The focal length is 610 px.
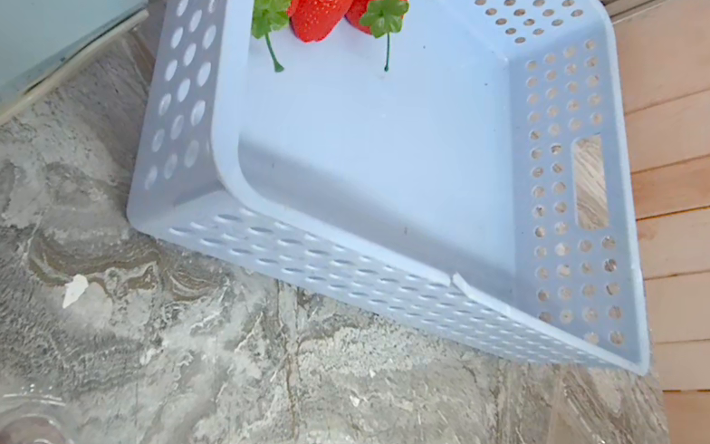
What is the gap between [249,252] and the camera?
248mm

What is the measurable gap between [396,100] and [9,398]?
269 millimetres

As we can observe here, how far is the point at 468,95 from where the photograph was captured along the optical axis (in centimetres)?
45.6

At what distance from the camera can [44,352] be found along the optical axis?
0.21 metres

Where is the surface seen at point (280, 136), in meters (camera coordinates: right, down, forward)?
(-0.040, -0.041, 0.305)

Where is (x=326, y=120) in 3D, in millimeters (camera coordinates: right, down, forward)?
(-18, -53, 334)

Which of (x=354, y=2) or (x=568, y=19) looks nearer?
(x=354, y=2)

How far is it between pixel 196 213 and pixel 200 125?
28 millimetres

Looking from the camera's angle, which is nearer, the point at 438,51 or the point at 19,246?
the point at 19,246

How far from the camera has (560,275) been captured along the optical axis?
0.44 metres

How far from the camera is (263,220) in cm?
20.9

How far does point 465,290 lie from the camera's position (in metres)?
0.26

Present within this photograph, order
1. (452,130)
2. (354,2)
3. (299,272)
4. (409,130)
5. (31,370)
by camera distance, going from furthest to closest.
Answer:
(452,130), (409,130), (354,2), (299,272), (31,370)

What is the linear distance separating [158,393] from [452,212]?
9.26 inches

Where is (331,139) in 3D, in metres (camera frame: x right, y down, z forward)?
(-0.015, -0.043, 0.334)

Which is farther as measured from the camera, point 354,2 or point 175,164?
point 354,2

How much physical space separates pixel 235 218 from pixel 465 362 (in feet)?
0.76

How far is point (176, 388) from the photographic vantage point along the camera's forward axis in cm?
24.2

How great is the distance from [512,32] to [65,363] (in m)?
0.40

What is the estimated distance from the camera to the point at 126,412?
22.5cm

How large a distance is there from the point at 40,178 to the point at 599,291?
0.35m

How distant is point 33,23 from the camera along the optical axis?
165 mm

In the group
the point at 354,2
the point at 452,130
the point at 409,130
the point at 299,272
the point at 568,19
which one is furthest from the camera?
the point at 568,19
